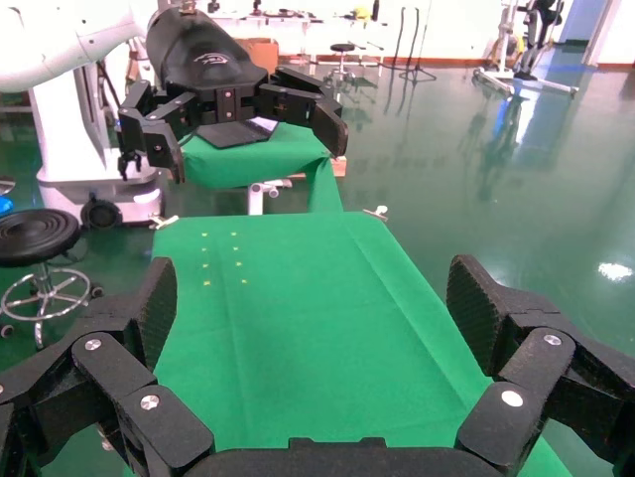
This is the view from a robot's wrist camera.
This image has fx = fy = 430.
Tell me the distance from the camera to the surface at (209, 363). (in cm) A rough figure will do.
Maybe 66 centimetres.
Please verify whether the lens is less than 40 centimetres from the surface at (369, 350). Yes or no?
No
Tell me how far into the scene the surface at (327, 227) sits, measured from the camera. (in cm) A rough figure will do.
The camera is 103 centimetres from the surface at (327, 227).
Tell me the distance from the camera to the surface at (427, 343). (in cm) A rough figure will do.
It's about 73 centimetres away.
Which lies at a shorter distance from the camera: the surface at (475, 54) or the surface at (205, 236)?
The surface at (205, 236) is in front.
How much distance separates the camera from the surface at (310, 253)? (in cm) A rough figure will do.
The camera is 94 centimetres from the surface at (310, 253).
